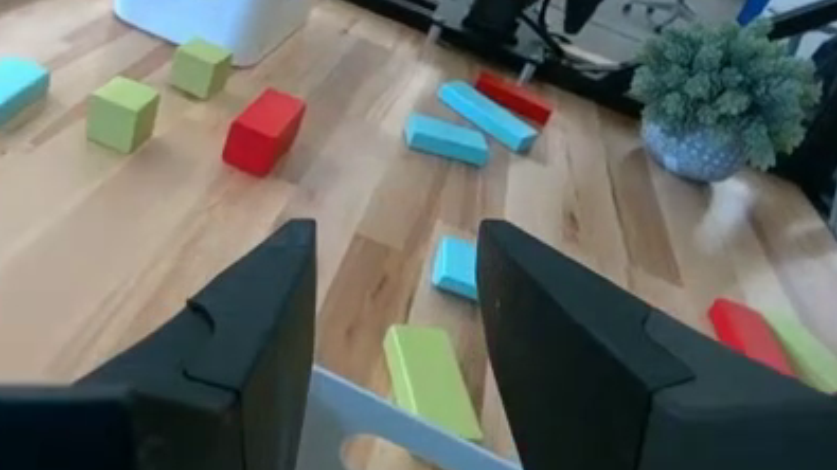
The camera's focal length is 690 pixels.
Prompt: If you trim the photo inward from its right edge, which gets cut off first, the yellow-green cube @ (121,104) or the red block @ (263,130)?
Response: the red block

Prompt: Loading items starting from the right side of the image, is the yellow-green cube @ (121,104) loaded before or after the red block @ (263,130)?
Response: after

